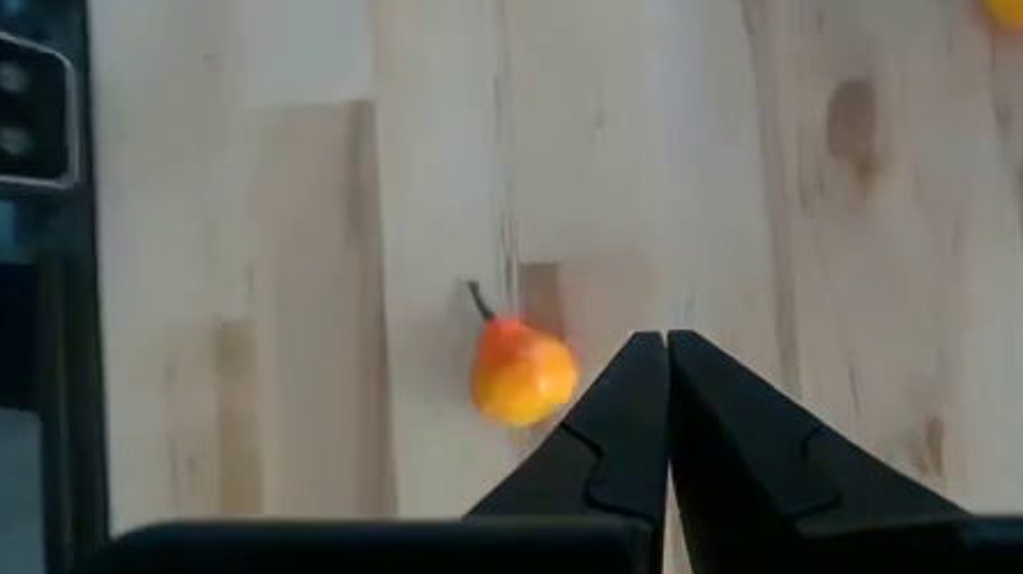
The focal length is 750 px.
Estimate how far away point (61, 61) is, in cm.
22.9
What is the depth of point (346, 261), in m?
0.242
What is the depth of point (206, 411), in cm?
24.0
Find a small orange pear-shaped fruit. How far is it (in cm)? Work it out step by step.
Pixel: (526, 374)
Edge pixels: (475, 353), (570, 353)
Span in the image = 570 - 475 = 95 px
Actual span ~ 2.8 cm
Distance from the camera = focal length * actual span / span in the image = 750 * 2.8 / 95 = 22.1 cm
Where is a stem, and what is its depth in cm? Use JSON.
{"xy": [475, 287], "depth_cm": 24.1}
